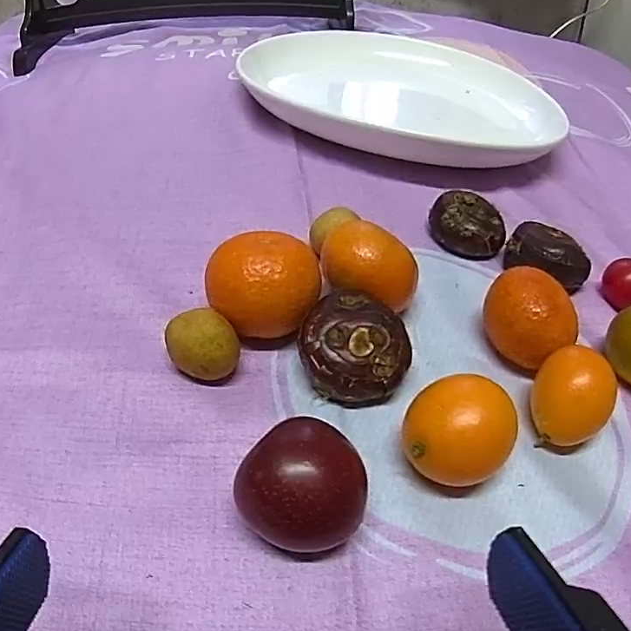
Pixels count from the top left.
If the image were flipped only top to bottom, which side of the dark red round fruit seen at 299,486 would the small orange fruit seen at 458,430 be on, left or right?
[A] left [B] right

B

If x-coordinates increased from the right edge toward the left edge, would the dark red round fruit seen at 299,486 have a lower x-coordinate than the small orange fruit seen at 458,430?
[A] no [B] yes

A

